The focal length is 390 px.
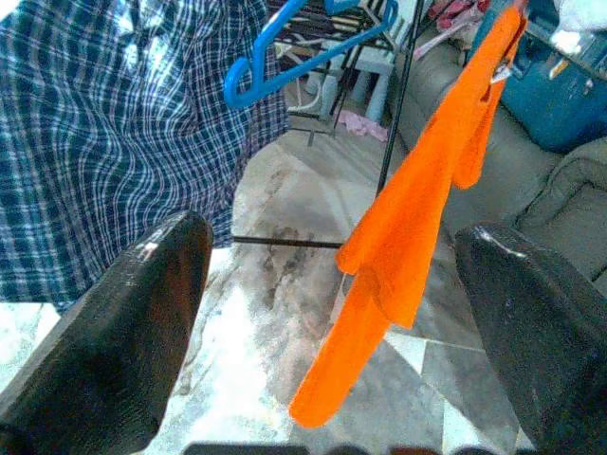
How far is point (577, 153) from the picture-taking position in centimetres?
77.5

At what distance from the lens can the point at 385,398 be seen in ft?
2.672

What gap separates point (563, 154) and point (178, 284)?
3.294 ft

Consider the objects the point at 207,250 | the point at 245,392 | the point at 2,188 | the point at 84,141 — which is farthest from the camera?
the point at 245,392

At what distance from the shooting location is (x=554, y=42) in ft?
2.881

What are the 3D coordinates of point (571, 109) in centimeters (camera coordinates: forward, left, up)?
(82.8, -57.9, 24.9)

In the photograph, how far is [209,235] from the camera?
4.05 inches

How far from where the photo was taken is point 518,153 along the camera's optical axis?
0.903 metres

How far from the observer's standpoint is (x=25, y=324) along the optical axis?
778mm

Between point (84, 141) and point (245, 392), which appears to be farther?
point (245, 392)

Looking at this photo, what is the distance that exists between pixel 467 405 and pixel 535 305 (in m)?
0.918

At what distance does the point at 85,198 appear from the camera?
1.173ft

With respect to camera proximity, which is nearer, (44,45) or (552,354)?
(552,354)

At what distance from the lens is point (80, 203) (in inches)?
13.85

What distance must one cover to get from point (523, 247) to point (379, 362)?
2.828 feet

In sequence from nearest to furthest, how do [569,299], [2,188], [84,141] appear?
[569,299], [2,188], [84,141]

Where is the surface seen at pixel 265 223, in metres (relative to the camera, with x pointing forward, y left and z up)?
(1.121, 0.112, 0.003)

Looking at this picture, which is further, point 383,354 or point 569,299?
point 383,354

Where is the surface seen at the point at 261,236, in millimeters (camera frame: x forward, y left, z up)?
(1078, 119, -35)

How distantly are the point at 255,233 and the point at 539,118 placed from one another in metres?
0.769

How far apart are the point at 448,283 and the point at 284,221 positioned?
505mm

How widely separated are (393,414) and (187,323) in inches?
32.56

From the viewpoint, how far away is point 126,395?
0.063 m
